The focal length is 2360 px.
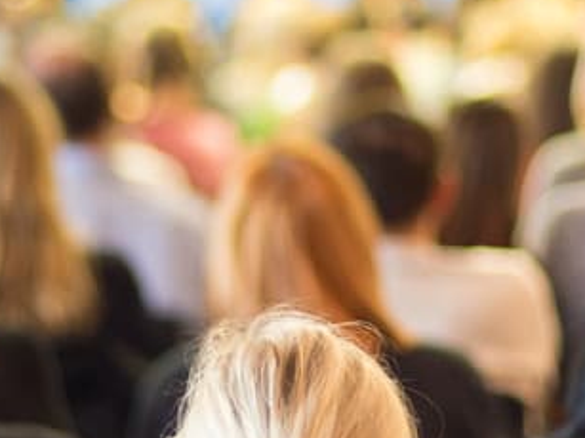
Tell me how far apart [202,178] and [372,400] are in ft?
22.4

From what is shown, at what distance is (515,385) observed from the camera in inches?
194

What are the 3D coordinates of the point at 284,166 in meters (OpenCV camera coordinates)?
(-0.01, -0.10, 4.32)

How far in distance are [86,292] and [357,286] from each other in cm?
103

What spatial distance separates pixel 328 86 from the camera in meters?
7.90

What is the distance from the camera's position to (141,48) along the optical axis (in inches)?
362

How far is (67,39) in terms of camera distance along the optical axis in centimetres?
1027

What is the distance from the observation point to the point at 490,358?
4.89 m

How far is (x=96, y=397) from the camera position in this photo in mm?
5082

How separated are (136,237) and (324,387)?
4753 millimetres

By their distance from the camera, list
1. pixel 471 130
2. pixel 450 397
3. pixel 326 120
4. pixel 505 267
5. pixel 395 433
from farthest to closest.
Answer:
pixel 326 120 > pixel 471 130 > pixel 505 267 > pixel 450 397 > pixel 395 433

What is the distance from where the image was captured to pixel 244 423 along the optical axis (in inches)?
69.4

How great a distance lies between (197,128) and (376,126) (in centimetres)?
396

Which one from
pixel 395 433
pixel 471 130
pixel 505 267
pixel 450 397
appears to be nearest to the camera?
pixel 395 433

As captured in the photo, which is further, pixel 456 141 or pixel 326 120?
pixel 326 120

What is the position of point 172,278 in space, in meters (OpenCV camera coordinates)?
(-0.33, 0.16, 6.45)

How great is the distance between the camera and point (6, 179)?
5132 millimetres

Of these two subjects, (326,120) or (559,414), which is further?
(326,120)

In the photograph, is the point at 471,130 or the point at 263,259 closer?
the point at 263,259

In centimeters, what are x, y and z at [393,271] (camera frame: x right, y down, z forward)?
(21, 11, 491)

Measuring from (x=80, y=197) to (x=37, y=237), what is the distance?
142 centimetres

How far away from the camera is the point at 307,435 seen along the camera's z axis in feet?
5.75

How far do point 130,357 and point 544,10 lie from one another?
860 centimetres
